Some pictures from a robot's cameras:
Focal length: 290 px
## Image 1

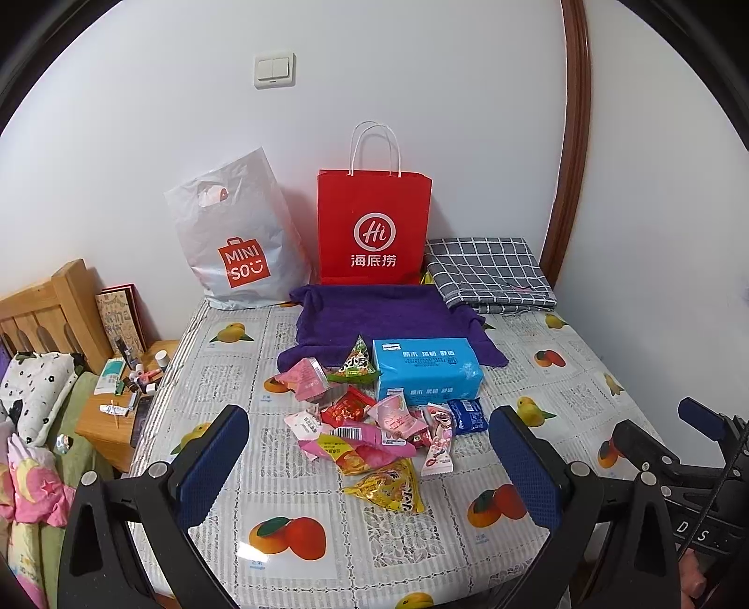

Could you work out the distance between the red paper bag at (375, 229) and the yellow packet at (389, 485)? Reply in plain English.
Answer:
It's about 0.465 m.
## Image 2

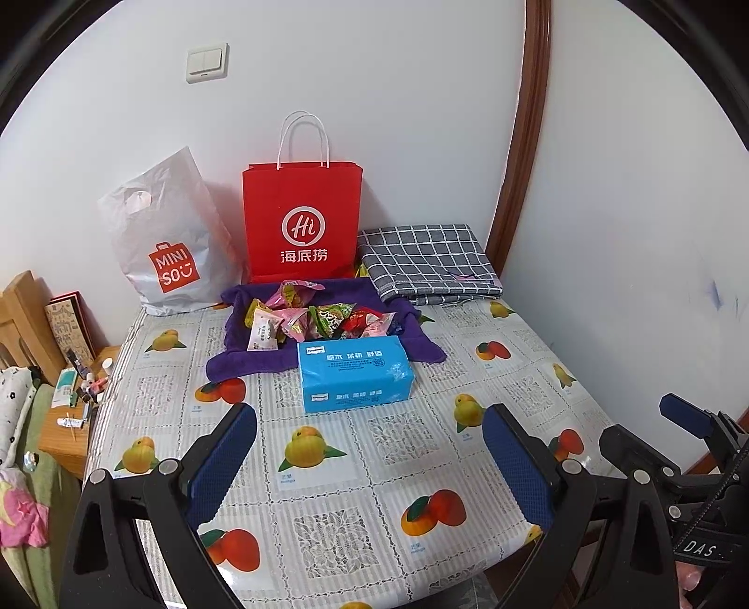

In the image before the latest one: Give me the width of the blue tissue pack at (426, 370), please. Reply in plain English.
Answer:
0.099 m or so.
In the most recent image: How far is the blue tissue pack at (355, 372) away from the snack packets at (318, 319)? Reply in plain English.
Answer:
It's about 0.120 m.
